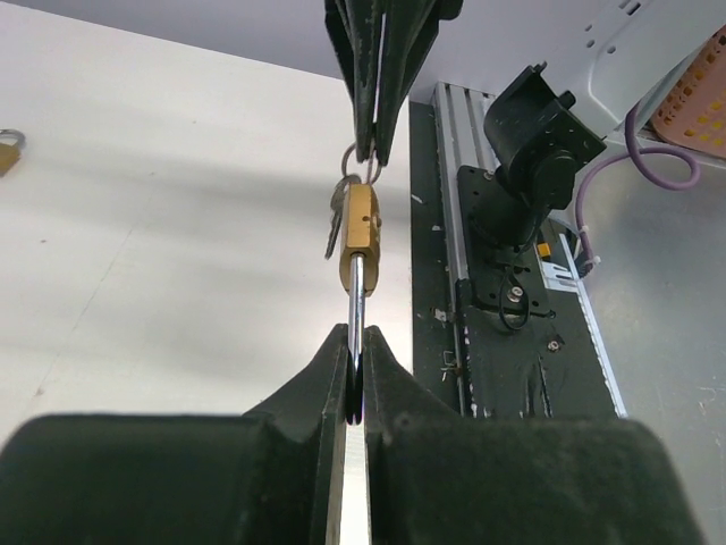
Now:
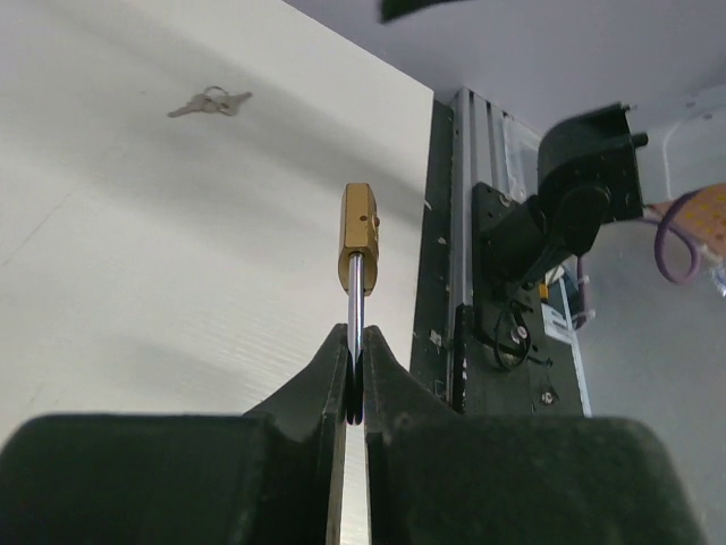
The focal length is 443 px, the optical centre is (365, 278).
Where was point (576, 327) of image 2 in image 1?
[583, 275]
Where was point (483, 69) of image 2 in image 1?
[451, 60]
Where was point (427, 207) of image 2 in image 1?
[415, 201]
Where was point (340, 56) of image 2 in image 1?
[315, 91]
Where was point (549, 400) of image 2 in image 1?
[556, 347]
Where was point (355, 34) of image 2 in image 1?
[328, 66]
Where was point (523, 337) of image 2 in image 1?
[519, 296]
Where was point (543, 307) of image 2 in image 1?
[543, 264]
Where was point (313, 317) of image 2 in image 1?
[319, 319]
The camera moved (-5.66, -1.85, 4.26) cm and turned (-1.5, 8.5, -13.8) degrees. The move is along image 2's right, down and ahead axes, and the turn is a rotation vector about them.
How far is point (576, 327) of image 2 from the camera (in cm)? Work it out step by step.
Same point in image 1: (583, 275)
Lens distortion: small
Without the rotation = (583, 275) rotated by (1.5, -8.5, 13.8) degrees = (503, 305)
Disparity in x = 503 - 576 = -73 px
Pixels from centre = 503 - 365 = 138 px
Depth = (focal length · move right - pixels from centre · move ahead) / disparity = (443 · (-5.66) - 138 · 4.26) / (-73) = (-2507.38 - 587.88) / (-73) = -3095.26 / (-73) = 42.4 cm
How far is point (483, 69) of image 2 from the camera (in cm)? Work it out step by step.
Same point in image 1: (451, 60)
Lens distortion: small
Without the rotation = (451, 60) rotated by (1.5, -8.5, 13.8) degrees = (435, 70)
Disparity in x = 435 - 483 = -48 px
Pixels from centre = 435 - 365 = 70 px
Depth = (focal length · move right - pixels from centre · move ahead) / disparity = (443 · (-5.66) - 70 · 4.26) / (-48) = (-2507.38 - 298.2) / (-48) = -2805.58 / (-48) = 58.4 cm
